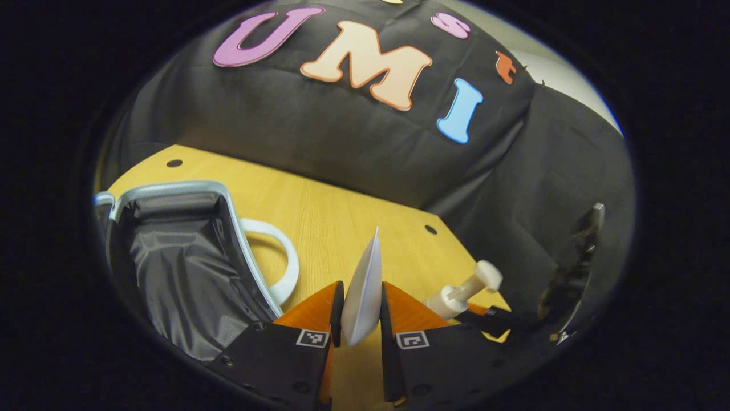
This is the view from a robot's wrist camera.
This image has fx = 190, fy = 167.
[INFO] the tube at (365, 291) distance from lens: 4 in
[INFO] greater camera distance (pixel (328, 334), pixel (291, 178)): pixel (291, 178)
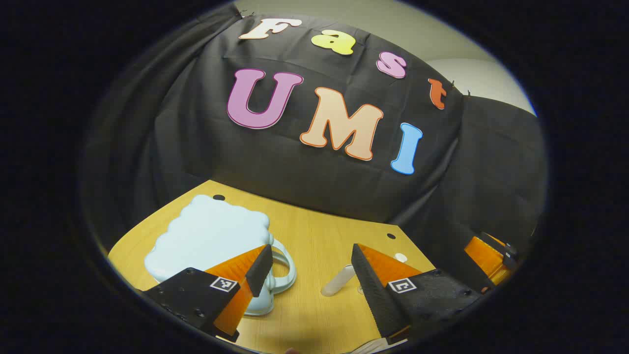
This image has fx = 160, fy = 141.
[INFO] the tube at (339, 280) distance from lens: 10 in
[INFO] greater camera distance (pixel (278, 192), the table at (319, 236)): pixel (278, 192)
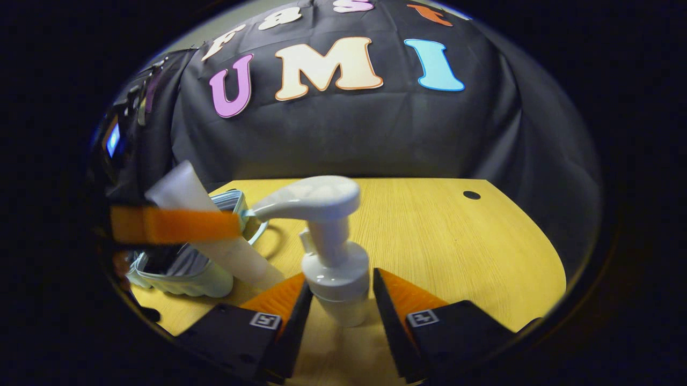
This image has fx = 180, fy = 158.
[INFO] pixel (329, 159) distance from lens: 23 in
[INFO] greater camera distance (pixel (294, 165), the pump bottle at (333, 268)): pixel (294, 165)
